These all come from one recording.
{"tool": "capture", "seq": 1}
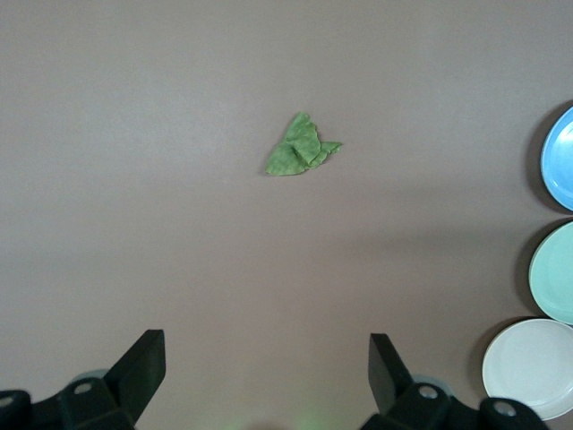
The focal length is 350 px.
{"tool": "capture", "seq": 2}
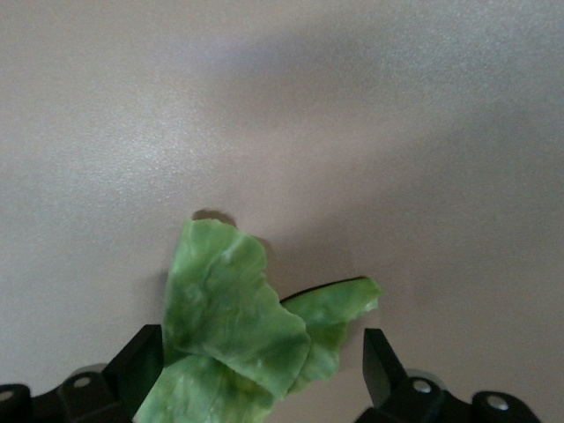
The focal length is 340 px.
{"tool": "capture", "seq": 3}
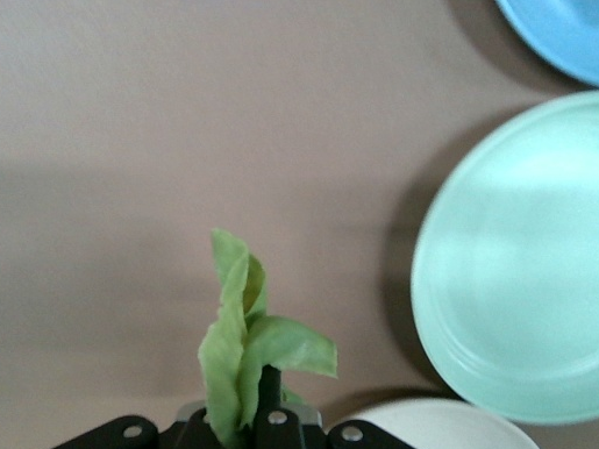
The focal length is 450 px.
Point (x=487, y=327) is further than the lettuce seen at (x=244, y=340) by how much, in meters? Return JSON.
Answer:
{"answer_m": 0.144}
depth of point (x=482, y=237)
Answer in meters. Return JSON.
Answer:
{"answer_m": 0.263}
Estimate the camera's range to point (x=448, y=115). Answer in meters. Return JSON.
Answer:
{"answer_m": 0.255}
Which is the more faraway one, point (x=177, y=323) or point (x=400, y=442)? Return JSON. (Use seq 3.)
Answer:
{"answer": "point (x=177, y=323)"}
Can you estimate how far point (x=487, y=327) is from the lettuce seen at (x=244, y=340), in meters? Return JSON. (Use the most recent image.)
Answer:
{"answer_m": 0.197}
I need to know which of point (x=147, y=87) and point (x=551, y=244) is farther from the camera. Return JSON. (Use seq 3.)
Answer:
{"answer": "point (x=551, y=244)"}
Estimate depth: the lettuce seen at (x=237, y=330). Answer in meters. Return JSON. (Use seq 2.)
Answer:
{"answer_m": 0.137}
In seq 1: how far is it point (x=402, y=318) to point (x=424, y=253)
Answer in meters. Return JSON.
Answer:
{"answer_m": 0.129}
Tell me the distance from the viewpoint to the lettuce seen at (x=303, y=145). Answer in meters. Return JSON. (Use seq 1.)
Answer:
{"answer_m": 0.570}
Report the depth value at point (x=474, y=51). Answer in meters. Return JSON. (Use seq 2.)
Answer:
{"answer_m": 0.128}
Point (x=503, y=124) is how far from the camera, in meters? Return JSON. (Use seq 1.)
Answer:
{"answer_m": 0.576}
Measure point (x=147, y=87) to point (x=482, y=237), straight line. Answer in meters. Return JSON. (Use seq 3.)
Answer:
{"answer_m": 0.204}
